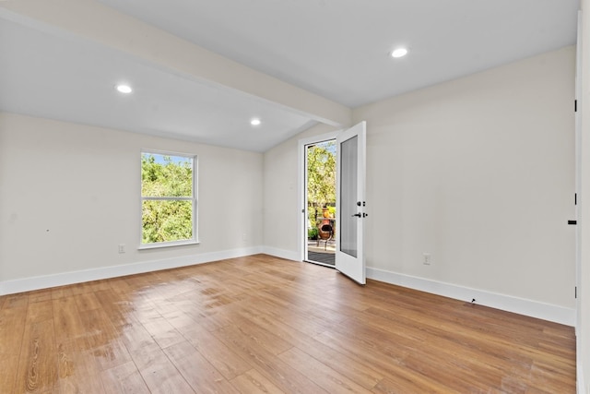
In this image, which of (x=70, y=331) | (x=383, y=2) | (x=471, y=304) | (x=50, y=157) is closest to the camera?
(x=383, y=2)

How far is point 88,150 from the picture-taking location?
3.75m

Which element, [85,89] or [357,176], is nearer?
[85,89]

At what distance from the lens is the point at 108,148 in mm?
3918

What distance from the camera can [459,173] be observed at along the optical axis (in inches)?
119

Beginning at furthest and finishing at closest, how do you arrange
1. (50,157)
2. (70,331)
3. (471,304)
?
(50,157) > (471,304) > (70,331)

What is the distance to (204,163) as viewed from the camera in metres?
4.93

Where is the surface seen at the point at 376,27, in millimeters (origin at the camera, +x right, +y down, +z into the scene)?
(654, -1359, 2182)

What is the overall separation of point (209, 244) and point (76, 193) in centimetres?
212

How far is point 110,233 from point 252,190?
2.57m

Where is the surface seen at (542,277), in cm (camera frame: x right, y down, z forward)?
(228, 74, 251)

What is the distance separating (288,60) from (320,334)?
2525 mm

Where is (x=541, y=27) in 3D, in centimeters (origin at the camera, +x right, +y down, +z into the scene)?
(196, -135, 216)

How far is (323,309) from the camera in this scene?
275 cm

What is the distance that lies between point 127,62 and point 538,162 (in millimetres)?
3919

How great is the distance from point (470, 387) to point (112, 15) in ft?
11.1

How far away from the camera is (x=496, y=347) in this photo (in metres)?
2.03

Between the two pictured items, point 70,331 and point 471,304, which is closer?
point 70,331

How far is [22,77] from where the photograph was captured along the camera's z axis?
2590mm

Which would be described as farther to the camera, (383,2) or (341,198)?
(341,198)

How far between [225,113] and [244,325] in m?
2.77

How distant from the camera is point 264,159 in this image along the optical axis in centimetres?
584

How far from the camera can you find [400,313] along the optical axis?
2633mm
